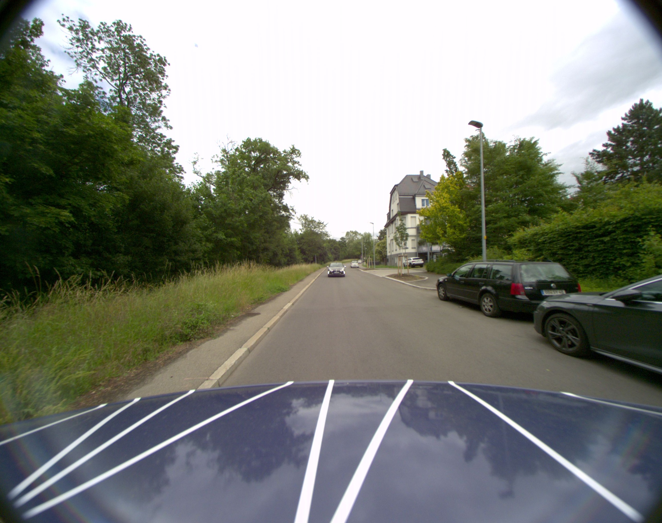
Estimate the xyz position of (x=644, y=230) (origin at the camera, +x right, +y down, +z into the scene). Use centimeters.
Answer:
(829, -90, 617)

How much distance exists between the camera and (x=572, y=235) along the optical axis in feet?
25.7

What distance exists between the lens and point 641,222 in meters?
6.20

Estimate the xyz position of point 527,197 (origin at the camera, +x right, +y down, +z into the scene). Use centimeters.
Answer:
(1366, -469, 1629)

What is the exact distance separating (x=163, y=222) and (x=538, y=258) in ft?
58.9

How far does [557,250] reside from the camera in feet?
28.0

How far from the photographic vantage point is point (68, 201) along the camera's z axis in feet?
24.4

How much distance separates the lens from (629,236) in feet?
21.3

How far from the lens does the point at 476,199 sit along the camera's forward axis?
61.3 feet

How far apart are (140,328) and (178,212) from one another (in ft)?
36.5

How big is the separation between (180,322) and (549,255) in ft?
40.5

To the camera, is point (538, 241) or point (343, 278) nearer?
point (538, 241)

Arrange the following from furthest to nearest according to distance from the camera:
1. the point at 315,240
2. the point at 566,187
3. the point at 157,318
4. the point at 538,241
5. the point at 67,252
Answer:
1. the point at 315,240
2. the point at 566,187
3. the point at 538,241
4. the point at 67,252
5. the point at 157,318

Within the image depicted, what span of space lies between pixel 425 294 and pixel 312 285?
302 inches

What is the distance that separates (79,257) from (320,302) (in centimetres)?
1031

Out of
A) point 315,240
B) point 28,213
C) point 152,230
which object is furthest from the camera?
point 315,240

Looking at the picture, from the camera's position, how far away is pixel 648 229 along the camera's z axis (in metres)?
6.08

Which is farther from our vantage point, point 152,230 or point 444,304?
point 152,230

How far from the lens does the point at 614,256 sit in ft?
22.3

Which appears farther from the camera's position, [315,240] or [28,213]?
[315,240]

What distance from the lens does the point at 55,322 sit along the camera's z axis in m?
3.91

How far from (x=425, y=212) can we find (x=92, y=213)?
2166cm

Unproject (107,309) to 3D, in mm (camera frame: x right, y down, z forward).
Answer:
(-4768, 958, 4934)
